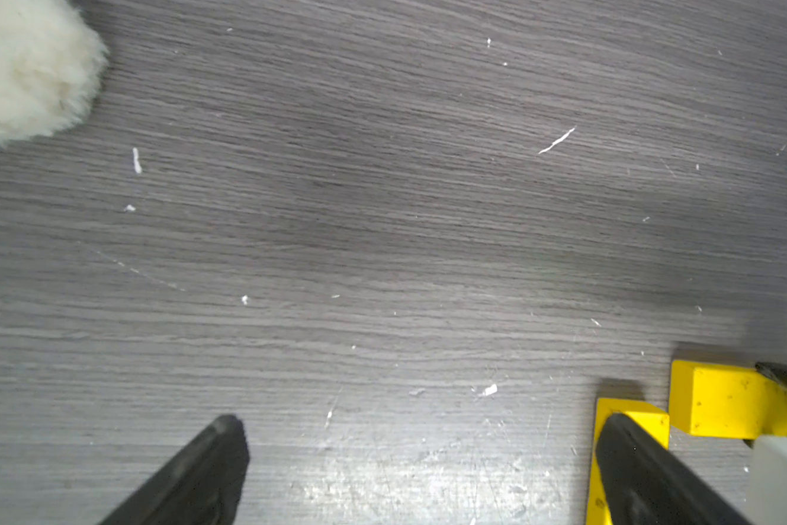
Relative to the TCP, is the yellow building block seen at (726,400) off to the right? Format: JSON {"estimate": true}
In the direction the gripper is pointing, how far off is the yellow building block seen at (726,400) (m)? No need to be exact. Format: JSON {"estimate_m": 0.07}
